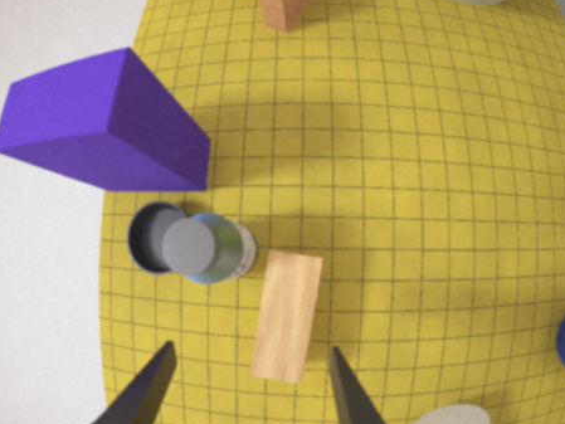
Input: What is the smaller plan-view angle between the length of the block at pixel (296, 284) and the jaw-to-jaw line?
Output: 82 deg
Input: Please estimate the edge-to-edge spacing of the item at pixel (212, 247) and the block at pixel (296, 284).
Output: 0.6 inches
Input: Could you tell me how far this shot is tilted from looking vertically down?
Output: 10 deg
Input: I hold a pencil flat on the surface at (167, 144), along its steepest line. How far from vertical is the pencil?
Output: 0 deg
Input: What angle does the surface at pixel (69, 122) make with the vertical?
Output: 90 deg
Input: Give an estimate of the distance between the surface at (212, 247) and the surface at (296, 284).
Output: 2.6 inches
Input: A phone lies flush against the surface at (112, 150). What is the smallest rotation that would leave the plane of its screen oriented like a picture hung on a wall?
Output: 0 deg
